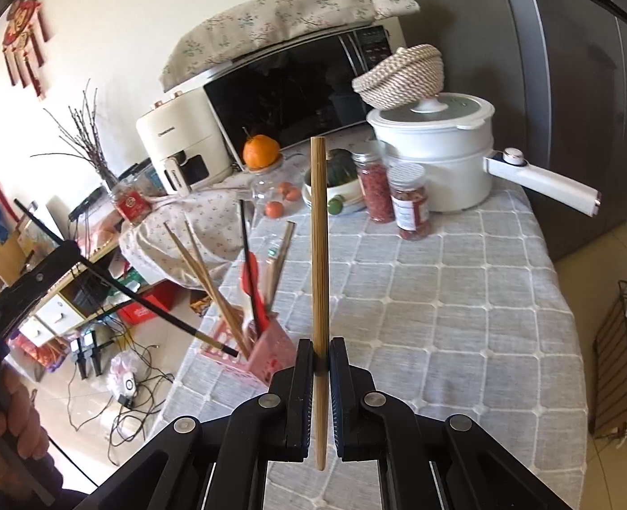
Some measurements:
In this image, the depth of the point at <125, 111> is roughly 746 mm.
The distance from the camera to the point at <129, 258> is 765 mm.
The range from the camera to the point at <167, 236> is 747 mm.
